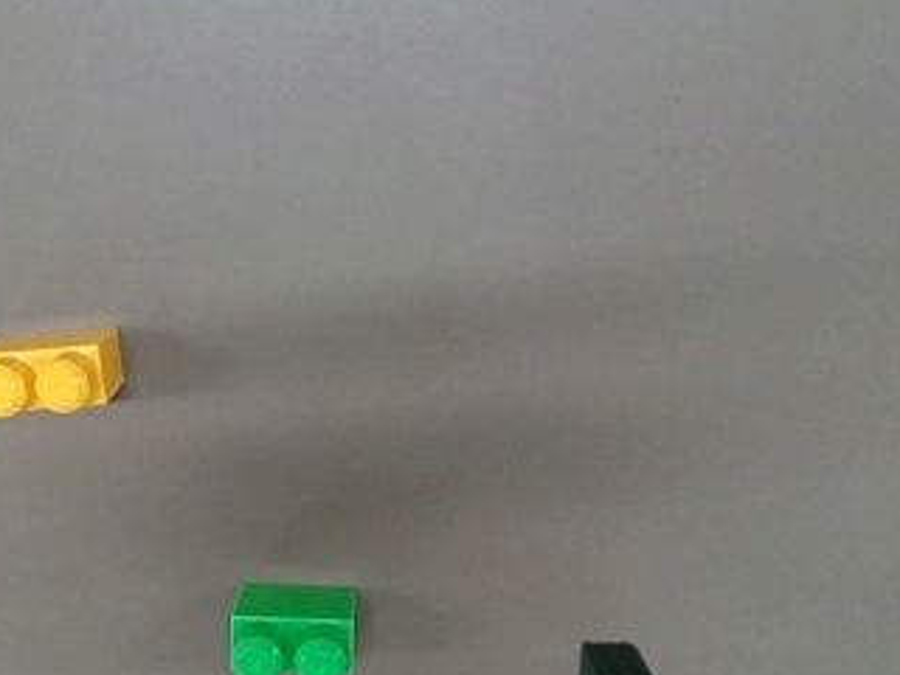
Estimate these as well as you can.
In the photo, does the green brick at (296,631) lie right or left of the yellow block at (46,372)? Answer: Right.
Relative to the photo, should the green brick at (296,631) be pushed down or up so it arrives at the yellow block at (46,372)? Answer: Up.
